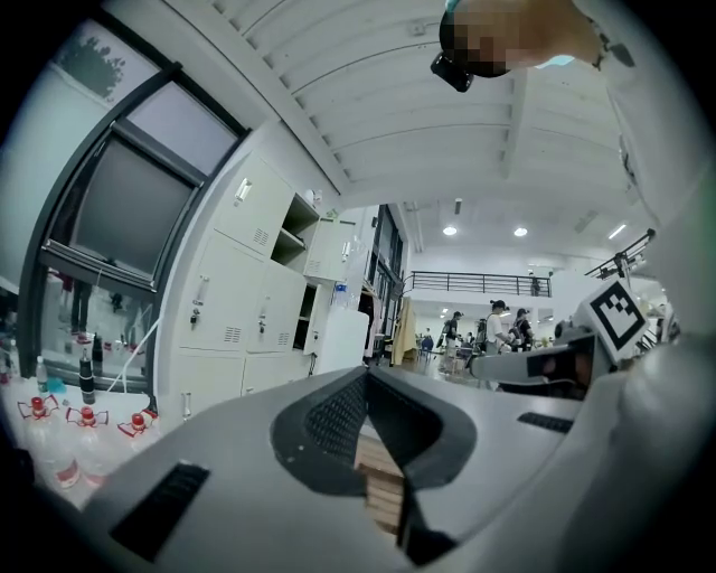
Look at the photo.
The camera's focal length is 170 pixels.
What's the spatial distance between the spot at (477, 292) and the lockers at (241, 292)? Answer in a sentence. Going straight from the spot at (477, 292) to the lockers at (241, 292) covers 7.25 m.
Straight-line distance, the spot at (339, 210) to the spot at (319, 306)? Reply in plain English. Straight-line distance, the spot at (339, 210) to the spot at (319, 306): 1.48 m.
What is the depth value of the lockers at (241, 292)? Answer in a sentence. The lockers at (241, 292) appear at a camera distance of 0.63 m.
The spot at (477, 292) nearer to the lens than the spot at (339, 210)? Reply YES or NO. NO
I'd like to know which is nearer the camera: the spot at (346, 167) or the spot at (319, 193). Answer in a sentence. Checking the spot at (346, 167) against the spot at (319, 193), the one with less depth is the spot at (319, 193).
Distance from the spot at (480, 280) to the spot at (346, 167)? Answer in a sentence. The segment joining the spot at (346, 167) and the spot at (480, 280) has a length of 6.47 m.
How far is the spot at (312, 176) to the spot at (319, 193)? Answer in a sentence. The distance from the spot at (312, 176) to the spot at (319, 193) is 0.66 m.
Tell me the distance from the camera to the spot at (319, 306). Answer in a sentence. The picture puts the spot at (319, 306) at a depth of 1.04 m.
